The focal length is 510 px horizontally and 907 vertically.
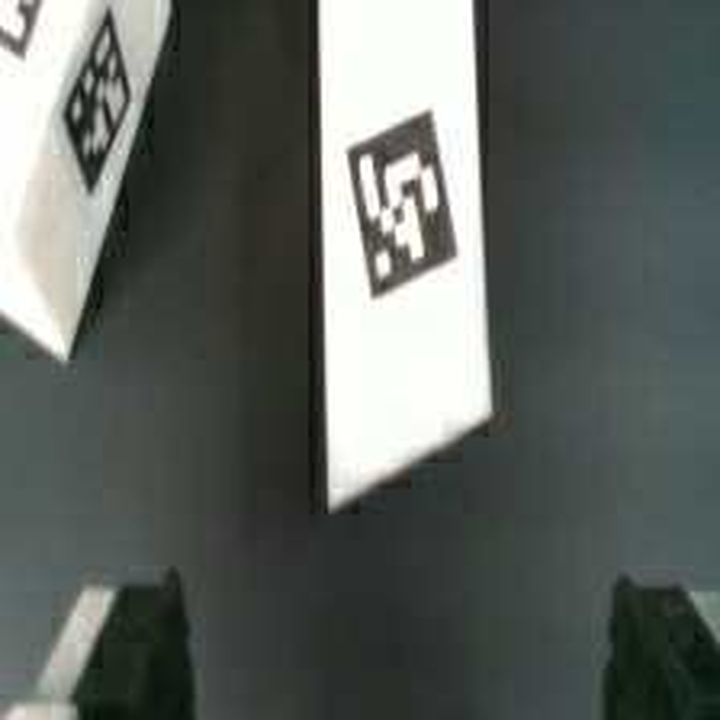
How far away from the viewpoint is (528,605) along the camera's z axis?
13.6 centimetres

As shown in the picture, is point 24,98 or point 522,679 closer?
point 24,98

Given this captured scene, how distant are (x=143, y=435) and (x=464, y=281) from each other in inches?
3.49

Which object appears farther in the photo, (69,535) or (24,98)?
(69,535)

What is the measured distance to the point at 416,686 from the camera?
0.435ft

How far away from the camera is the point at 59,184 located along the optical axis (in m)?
0.119

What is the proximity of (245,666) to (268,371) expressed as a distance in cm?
4.4

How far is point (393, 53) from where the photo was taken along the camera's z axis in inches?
4.39

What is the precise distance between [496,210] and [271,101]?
0.068m

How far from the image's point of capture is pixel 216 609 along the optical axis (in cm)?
13.3

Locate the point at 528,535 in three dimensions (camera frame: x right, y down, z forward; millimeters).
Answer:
(44, 28, 138)

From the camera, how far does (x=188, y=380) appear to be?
0.456 feet

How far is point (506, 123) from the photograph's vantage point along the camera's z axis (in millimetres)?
150

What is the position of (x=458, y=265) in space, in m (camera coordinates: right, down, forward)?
(0.020, -0.011, 0.107)

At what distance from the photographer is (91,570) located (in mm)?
133

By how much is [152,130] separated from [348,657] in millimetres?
99

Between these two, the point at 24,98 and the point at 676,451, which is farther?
the point at 676,451

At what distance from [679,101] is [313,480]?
0.127 m

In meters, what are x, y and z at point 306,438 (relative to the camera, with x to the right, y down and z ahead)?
(-0.016, 0.013, 0.139)

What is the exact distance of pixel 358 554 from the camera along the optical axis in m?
0.136

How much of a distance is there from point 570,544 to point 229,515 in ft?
0.302
